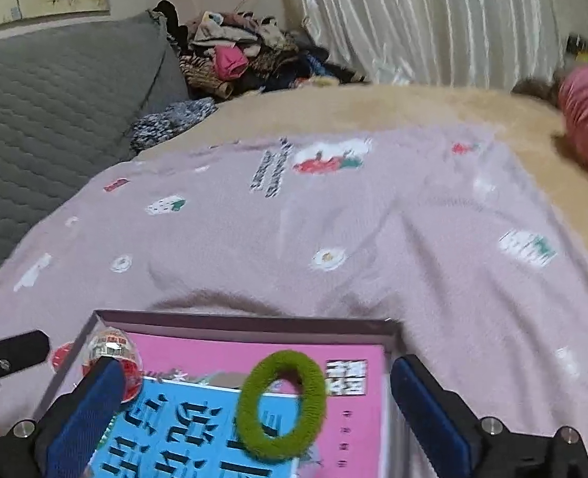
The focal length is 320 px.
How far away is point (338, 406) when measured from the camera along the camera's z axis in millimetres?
213

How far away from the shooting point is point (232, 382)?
24.2 cm

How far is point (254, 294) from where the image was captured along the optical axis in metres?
0.310

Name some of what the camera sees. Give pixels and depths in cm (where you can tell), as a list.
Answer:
- hair tie [250,417]
- egg [113,346]: 22.6 cm

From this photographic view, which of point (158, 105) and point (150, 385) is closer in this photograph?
point (150, 385)

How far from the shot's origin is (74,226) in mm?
518

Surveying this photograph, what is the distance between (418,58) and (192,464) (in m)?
2.436

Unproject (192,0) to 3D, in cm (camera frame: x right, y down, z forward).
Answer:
(-70.9, -186.4, 190.3)

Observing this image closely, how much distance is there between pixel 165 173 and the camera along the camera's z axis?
63.8 cm

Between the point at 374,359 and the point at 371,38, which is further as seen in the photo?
the point at 371,38

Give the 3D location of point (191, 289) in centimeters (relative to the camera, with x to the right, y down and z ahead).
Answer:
(-10.8, 5.2, 32.5)

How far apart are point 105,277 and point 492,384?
1.479 feet

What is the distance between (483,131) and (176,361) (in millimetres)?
751

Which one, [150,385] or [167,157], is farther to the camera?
[167,157]

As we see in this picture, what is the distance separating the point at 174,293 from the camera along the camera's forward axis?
0.326m

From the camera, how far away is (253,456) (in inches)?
7.41

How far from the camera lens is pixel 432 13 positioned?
5.630 feet

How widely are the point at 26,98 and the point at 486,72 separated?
2.703 meters
